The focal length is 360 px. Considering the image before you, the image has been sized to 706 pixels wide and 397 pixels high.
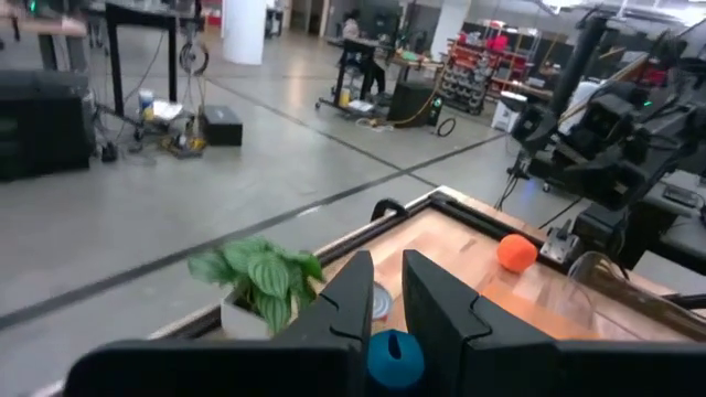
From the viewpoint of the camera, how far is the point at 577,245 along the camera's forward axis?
0.759 meters

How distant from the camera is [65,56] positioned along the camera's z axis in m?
2.449

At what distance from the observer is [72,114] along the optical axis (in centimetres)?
208.0

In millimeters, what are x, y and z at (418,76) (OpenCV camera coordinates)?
(874, -1753, 4992)

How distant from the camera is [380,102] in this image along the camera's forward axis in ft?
15.402

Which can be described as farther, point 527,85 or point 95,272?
point 527,85

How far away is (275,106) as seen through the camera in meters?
4.305

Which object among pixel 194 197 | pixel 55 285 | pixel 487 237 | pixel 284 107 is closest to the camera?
pixel 487 237

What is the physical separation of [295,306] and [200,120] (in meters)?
3.091

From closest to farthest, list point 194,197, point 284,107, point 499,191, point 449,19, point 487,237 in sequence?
point 487,237, point 194,197, point 499,191, point 284,107, point 449,19

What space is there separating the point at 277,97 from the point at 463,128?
2.729m

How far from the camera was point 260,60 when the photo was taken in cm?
570.0

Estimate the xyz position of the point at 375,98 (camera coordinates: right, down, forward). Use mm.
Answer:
(257, -1364, 4727)

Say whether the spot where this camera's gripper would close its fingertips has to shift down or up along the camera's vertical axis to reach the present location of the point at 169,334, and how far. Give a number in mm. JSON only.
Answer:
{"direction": "down", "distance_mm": 143}

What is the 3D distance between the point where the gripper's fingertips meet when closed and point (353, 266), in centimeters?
2.0

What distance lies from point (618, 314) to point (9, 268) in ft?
7.004

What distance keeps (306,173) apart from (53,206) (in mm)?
1600

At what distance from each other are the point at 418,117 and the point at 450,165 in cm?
126.0

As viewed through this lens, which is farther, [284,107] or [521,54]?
[521,54]

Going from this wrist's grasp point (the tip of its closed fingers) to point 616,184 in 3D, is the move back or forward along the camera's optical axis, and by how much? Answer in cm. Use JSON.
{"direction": "forward", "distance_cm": 35.8}

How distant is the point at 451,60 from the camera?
5.574 m

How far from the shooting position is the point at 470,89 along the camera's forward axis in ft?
18.867

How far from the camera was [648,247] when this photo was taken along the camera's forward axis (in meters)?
0.953

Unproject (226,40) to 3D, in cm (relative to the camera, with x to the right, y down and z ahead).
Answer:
(-191.5, -239.3, 525.6)

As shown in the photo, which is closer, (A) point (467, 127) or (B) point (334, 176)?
(B) point (334, 176)

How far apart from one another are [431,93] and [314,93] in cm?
165.2

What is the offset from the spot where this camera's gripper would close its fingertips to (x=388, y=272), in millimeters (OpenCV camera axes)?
(50, 111, 545)
